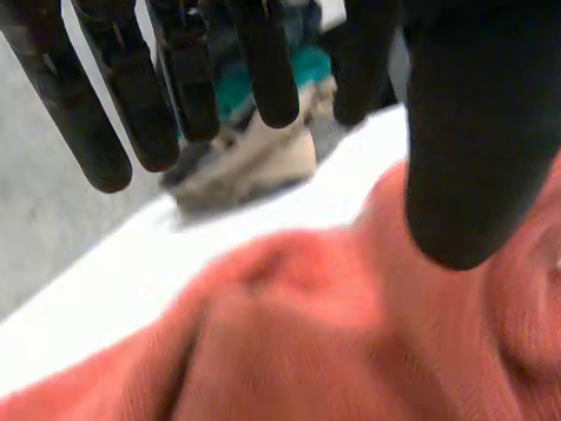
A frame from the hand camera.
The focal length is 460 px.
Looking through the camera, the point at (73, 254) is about 29 inches away.
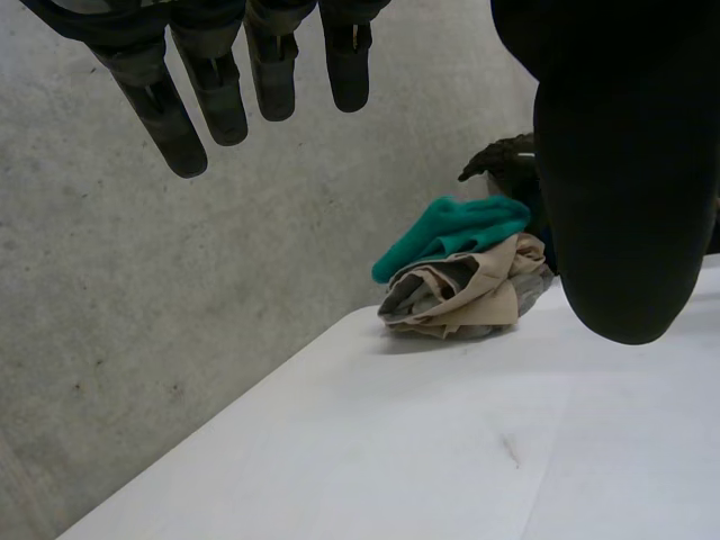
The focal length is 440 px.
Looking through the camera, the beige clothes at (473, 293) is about 23 inches away.
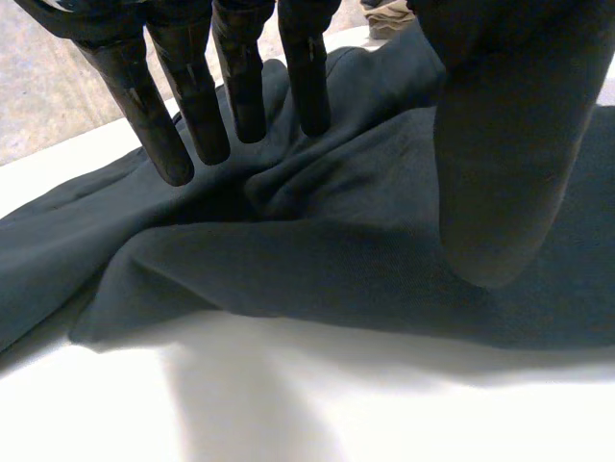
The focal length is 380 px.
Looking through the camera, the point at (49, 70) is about 24 inches away.
